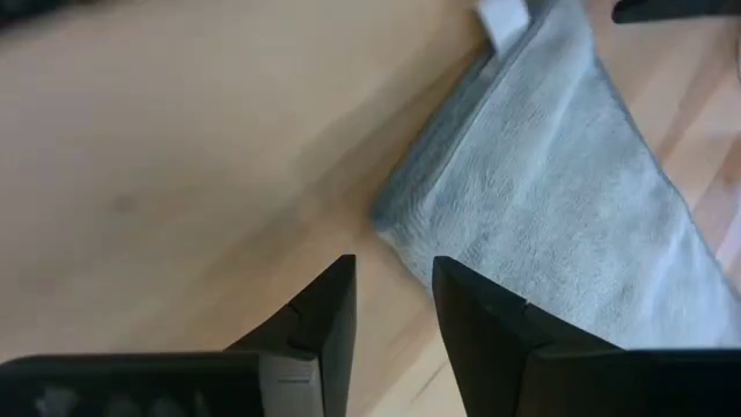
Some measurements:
To be level with the grey towel seen at x=530, y=192, the gripper must still advance 5.2 cm.
For the TCP to aim directly at the small white tag seen at x=507, y=29, the required in-plane correction is 4.4 cm right and 7.1 cm up.
Relative to the jaws, the side-to-side position of the grey towel seen at x=530, y=192 is 5.6 cm right.
